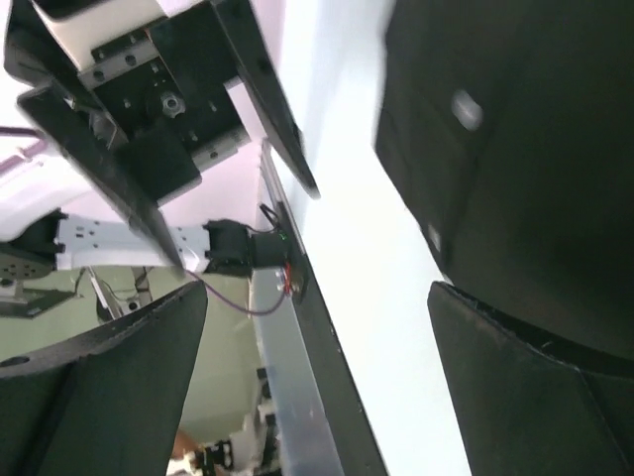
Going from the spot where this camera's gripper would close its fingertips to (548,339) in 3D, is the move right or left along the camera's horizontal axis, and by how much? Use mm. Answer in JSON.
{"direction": "right", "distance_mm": 53}

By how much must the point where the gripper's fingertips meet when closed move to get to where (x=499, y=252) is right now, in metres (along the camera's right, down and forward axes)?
(0.102, -0.007, 0.068)

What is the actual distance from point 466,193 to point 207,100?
17.8 centimetres

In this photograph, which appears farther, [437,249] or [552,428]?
[437,249]

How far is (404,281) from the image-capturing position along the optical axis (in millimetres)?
342

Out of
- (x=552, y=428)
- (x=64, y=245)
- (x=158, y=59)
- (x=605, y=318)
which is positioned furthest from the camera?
(x=64, y=245)

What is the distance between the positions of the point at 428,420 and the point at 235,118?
28.7 centimetres

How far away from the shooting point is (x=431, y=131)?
269 mm

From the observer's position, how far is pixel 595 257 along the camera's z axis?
163mm

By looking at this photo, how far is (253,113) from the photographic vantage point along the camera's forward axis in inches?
11.31

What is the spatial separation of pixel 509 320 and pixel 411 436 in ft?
0.983

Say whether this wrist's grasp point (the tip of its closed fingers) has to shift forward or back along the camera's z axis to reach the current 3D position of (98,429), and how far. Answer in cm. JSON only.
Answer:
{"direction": "back", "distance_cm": 7.3}

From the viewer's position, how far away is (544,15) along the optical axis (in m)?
0.180

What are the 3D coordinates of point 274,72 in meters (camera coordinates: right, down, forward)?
(-0.027, -0.099, 0.240)

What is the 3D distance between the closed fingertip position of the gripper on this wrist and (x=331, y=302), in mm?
370

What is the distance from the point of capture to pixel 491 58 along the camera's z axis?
0.211m

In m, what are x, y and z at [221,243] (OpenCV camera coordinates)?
(-0.153, 0.013, 0.607)

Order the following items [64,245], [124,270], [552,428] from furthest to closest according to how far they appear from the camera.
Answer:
[124,270], [64,245], [552,428]

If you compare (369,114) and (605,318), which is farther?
(369,114)

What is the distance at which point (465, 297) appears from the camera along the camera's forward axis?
119 mm

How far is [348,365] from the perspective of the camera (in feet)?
1.551

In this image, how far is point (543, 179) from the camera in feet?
0.609

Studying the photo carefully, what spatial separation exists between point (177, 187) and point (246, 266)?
36.1 cm

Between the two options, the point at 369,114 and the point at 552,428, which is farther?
the point at 369,114

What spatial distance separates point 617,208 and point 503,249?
0.217 feet

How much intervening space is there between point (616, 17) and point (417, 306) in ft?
0.749

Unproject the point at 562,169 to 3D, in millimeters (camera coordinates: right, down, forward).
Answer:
(111, -30, 176)
